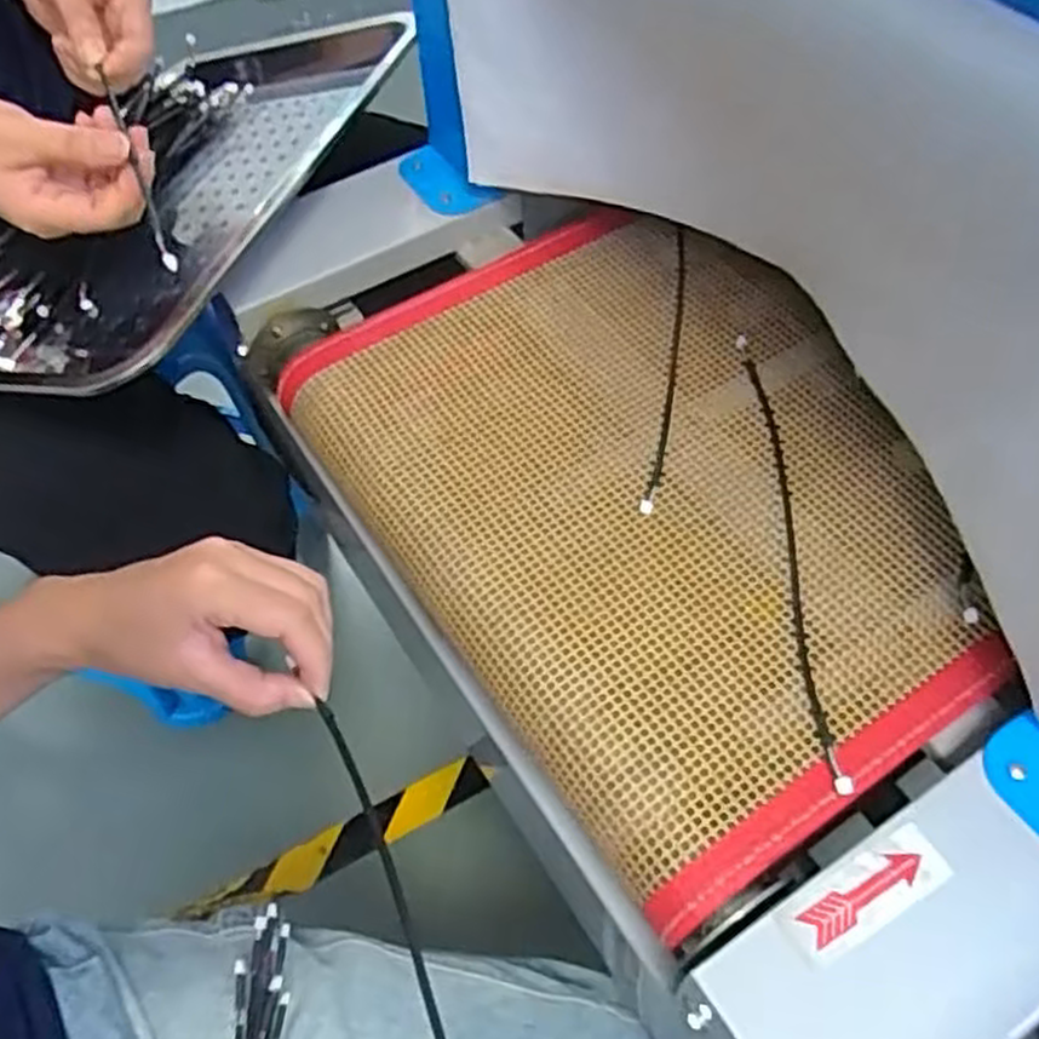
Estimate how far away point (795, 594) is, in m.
0.481
